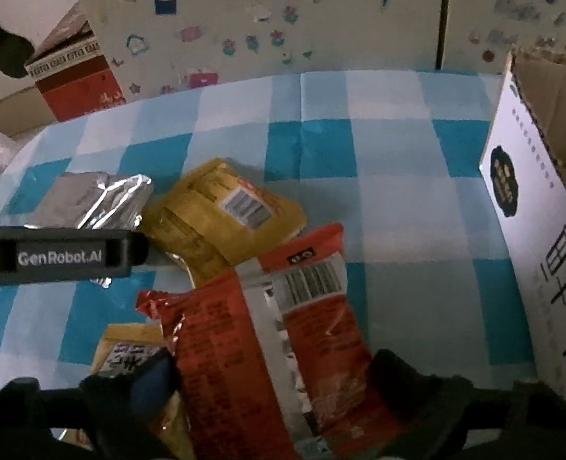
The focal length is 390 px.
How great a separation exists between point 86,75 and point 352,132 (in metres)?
0.406

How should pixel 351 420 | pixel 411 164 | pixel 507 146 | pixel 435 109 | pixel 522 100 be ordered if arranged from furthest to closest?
pixel 435 109
pixel 411 164
pixel 507 146
pixel 522 100
pixel 351 420

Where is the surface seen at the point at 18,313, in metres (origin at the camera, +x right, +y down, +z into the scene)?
(-0.167, 0.049, 0.200)

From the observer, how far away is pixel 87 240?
0.127 meters

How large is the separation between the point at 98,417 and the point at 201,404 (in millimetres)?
50

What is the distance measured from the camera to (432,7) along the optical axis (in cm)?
23.3

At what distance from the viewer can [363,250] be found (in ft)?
0.620

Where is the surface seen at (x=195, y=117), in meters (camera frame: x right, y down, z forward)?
(-0.064, -0.083, 0.273)

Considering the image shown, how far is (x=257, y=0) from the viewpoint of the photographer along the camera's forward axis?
23.8cm

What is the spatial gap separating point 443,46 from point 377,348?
0.769ft

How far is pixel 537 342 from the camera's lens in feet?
0.460

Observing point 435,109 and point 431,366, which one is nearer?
point 431,366

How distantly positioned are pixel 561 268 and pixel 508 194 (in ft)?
0.196

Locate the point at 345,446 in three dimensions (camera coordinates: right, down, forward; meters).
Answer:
(0.020, 0.067, 0.107)

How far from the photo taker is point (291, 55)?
27.5cm

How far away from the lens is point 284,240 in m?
0.191

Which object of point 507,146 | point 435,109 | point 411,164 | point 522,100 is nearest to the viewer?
point 522,100

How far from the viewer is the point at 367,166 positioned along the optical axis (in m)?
0.221

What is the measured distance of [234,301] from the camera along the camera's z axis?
0.128m

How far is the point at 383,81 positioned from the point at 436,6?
73 millimetres

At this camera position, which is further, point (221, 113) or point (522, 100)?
point (221, 113)

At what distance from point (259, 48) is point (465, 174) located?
6.76 inches

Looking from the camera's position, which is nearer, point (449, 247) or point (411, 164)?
point (449, 247)
